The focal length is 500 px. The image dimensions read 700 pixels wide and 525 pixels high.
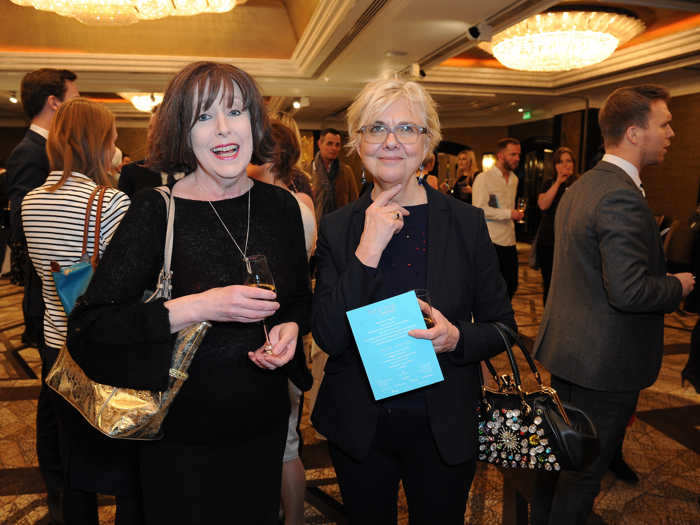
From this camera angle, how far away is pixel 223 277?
1.27m

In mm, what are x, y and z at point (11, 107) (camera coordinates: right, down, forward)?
(-8187, -3741, 11769)

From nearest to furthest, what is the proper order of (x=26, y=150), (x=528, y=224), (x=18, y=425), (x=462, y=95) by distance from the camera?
(x=26, y=150) → (x=18, y=425) → (x=462, y=95) → (x=528, y=224)

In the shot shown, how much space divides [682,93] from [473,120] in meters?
6.18

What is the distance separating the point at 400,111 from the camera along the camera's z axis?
1377 mm

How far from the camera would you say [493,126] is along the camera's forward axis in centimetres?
1429

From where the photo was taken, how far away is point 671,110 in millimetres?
8621

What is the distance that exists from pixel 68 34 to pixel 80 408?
868 centimetres

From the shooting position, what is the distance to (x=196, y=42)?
8155 mm

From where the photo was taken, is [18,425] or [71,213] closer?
[71,213]

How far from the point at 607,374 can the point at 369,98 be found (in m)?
1.34

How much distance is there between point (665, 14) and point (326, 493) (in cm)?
744

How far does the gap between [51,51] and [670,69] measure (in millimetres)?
9645

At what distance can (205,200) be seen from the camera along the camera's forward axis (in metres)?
1.31

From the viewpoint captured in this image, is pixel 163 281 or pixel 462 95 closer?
pixel 163 281

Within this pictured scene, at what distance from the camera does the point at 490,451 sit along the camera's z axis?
1433mm

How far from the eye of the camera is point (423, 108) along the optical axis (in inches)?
55.9

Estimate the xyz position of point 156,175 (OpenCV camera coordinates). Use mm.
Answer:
(-1339, -603, 3393)

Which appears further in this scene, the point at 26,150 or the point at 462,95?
the point at 462,95

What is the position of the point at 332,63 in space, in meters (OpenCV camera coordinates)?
(-0.27, -3.09, 7.71)

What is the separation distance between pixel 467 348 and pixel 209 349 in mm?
673

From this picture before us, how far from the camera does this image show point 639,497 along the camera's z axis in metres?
2.56

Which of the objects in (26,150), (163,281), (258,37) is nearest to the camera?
(163,281)
